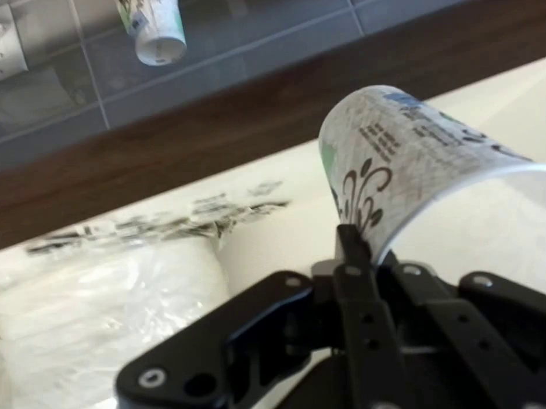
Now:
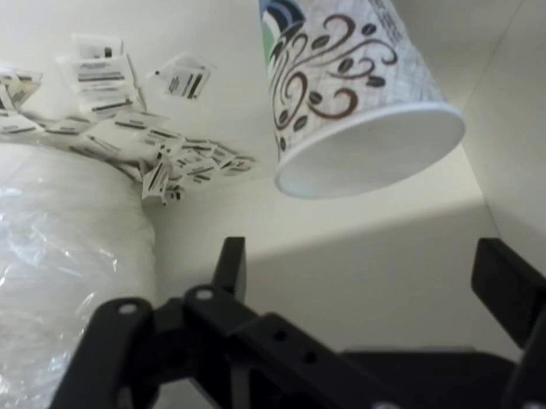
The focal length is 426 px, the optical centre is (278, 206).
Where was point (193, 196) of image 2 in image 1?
[240, 230]
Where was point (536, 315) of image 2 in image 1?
on the gripper
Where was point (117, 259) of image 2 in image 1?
hidden
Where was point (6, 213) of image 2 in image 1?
[152, 302]
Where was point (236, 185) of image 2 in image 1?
[273, 216]
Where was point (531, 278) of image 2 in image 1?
on the gripper
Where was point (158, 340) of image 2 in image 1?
on the gripper
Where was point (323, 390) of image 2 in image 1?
on the gripper
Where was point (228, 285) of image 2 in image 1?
on the gripper
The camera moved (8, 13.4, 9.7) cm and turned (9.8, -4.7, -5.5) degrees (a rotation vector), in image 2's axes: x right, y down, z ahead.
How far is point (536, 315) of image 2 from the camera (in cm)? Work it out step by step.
Same point in image 1: it moves with the camera, so can't triangulate
Estimated depth ~ 12.5 cm
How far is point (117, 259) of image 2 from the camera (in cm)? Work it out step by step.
Same point in image 1: hidden, so can't triangulate
Estimated depth ~ 30.3 cm
